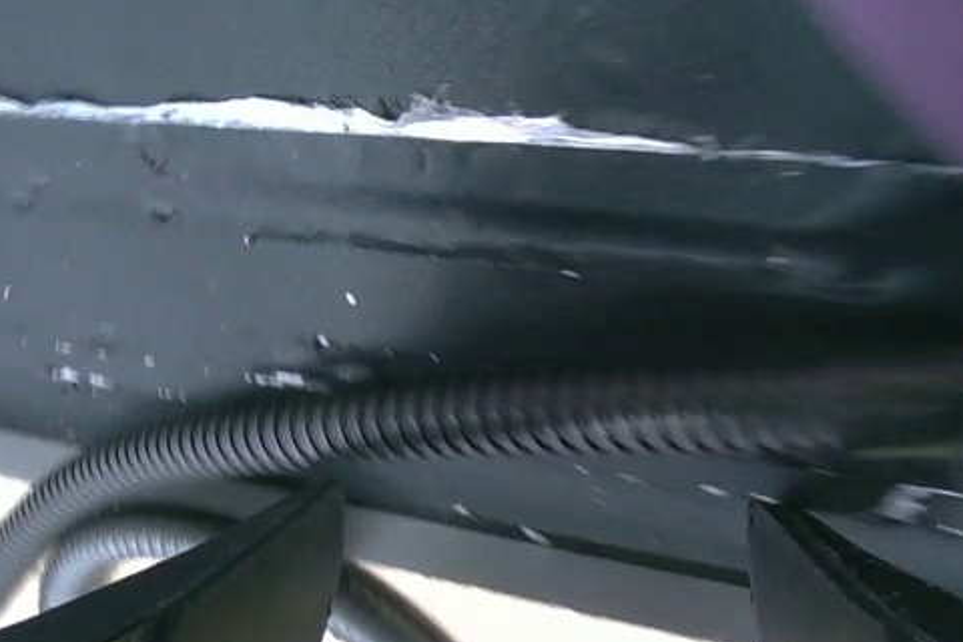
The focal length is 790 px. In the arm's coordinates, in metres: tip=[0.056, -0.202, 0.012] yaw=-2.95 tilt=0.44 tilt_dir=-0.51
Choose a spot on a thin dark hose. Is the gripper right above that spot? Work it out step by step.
Thin dark hose: at (376, 622)
Going straight down, the gripper lands at: (553, 485)
Offset right in the image ~ -0.040 m
Offset up in the image ~ -0.045 m
Image right, in the arm's axes = (cos(yaw), sin(yaw)) = (cos(-2.95), sin(-2.95)) = (-0.982, -0.190)
Image up, in the arm's axes = (-sin(yaw), cos(yaw)) = (0.190, -0.982)
Move = offset right * image right + offset up * image up = -0.040 * (-0.982, -0.190) + (-0.045) * (0.190, -0.982) = (0.031, 0.052) m
Target = tip + move = (0.056, -0.202) + (0.031, 0.052) = (0.087, -0.150) m
Distance to move = sqrt(0.031**2 + 0.052**2) = 0.061 m
Lined up (within 0.02 m)? 0.061 >= 0.02, so no
